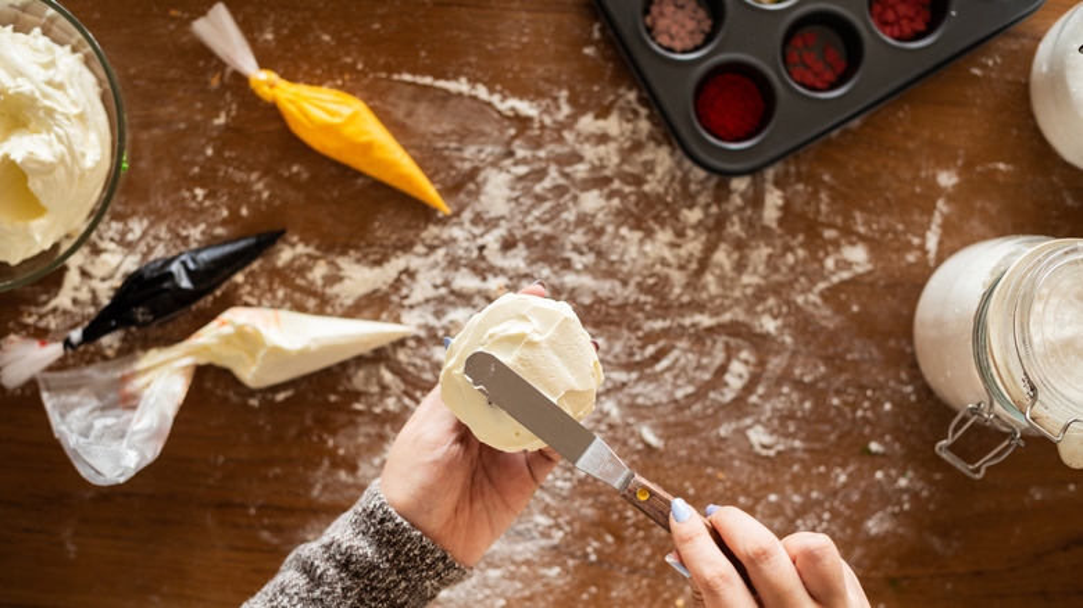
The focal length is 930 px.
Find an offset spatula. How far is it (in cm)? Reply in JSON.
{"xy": [575, 440], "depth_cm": 47.5}
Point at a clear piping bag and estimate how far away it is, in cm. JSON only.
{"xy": [160, 382], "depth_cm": 60.6}
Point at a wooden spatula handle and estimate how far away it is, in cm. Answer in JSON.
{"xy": [660, 515], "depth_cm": 49.0}
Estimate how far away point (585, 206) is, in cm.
62.5
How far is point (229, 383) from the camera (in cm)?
61.9
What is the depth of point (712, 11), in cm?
61.5
